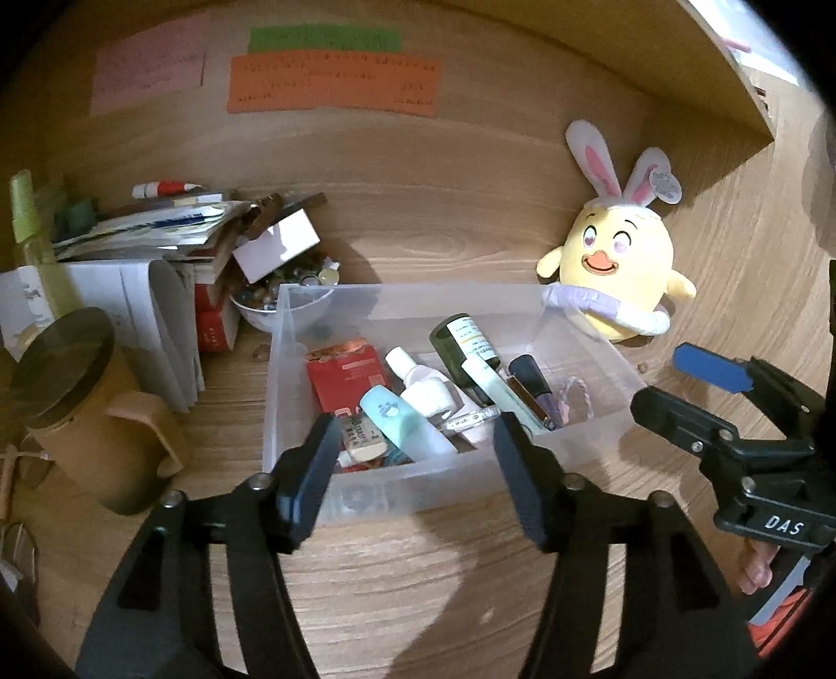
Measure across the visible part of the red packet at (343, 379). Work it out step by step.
Actual size ≈ 5.4 cm
Edge pixels: (313, 388), (382, 369)
Size in the image = √((382 - 313)² + (388 - 369)²) = 72 px
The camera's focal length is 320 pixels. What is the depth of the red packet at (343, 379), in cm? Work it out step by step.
Distance = focal length · actual size / size in the image = 320 · 5.4 / 72 = 24.0 cm
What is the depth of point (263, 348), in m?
0.28
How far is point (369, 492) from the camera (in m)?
0.14
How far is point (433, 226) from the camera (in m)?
0.36
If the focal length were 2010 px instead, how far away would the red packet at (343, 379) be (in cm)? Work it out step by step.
Distance = focal length · actual size / size in the image = 2010 · 5.4 / 72 = 150.8 cm
